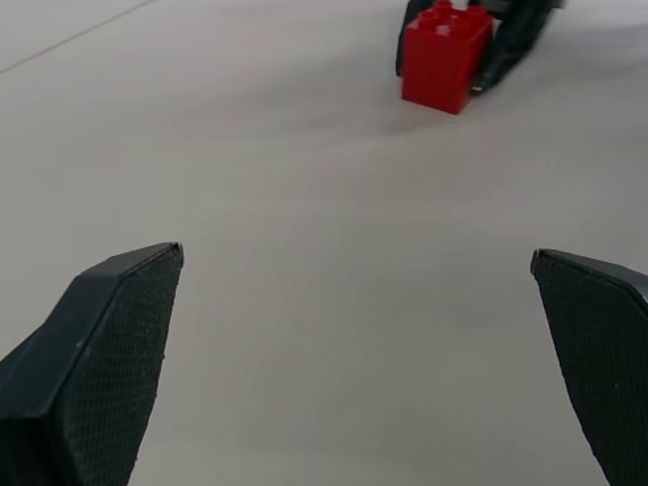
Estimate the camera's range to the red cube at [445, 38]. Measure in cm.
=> 23.8
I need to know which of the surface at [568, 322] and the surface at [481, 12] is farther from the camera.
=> surface at [481, 12]
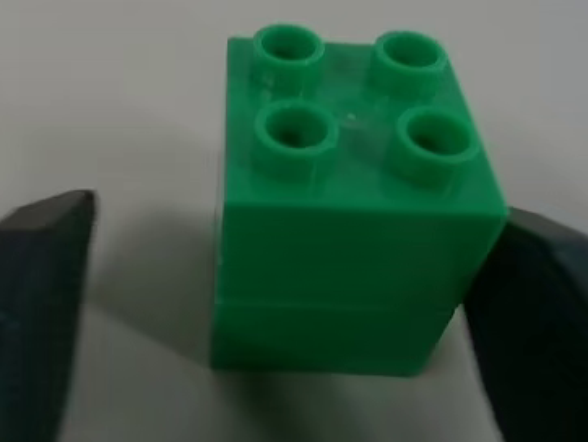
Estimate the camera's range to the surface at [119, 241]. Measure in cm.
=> 11.0
